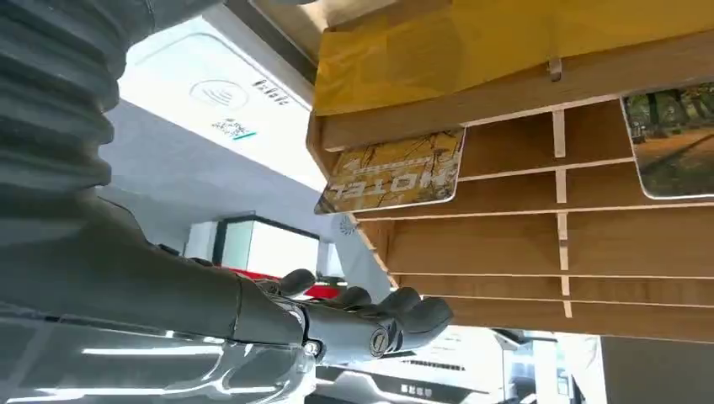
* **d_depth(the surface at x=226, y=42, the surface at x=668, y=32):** 4.7 cm
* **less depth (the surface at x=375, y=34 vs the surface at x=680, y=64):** the surface at x=680, y=64
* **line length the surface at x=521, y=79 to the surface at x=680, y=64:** 4.3 cm
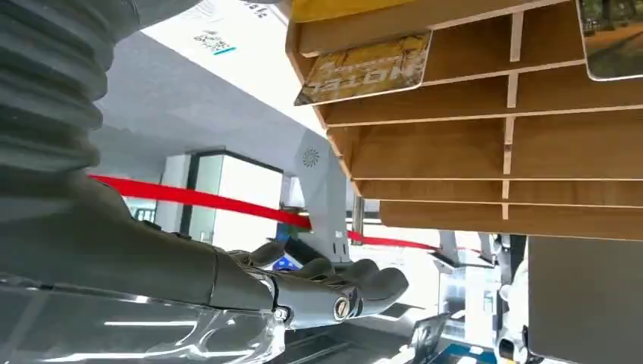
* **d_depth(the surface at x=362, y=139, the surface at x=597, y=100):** 9.8 cm
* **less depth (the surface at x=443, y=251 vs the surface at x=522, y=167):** the surface at x=522, y=167
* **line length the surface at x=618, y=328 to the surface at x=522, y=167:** 19.5 cm
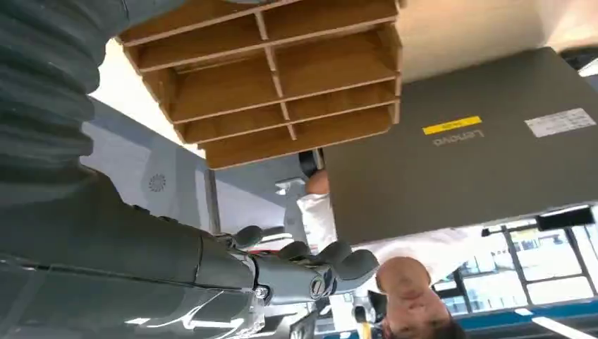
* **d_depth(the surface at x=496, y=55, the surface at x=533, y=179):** 11.0 cm
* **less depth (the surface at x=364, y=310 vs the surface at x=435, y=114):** the surface at x=435, y=114
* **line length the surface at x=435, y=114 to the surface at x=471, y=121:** 4.7 cm
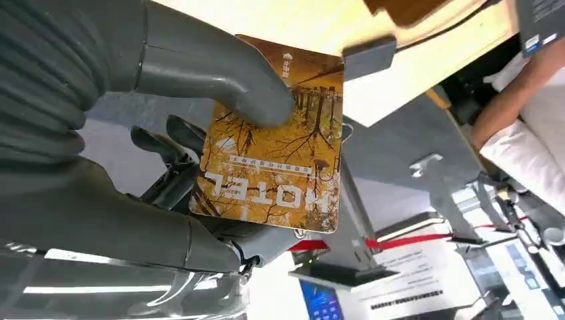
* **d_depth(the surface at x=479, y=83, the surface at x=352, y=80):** 32.2 cm
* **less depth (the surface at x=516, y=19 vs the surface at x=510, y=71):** the surface at x=516, y=19
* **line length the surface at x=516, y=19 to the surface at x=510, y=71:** 33.2 cm
